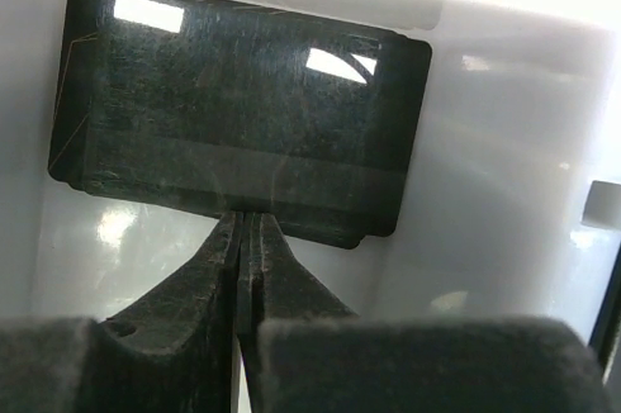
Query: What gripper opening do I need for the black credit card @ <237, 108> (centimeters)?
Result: 5.7 cm
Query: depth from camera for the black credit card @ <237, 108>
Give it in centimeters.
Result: 14.5 cm
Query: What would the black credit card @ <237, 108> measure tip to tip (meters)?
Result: 0.094 m
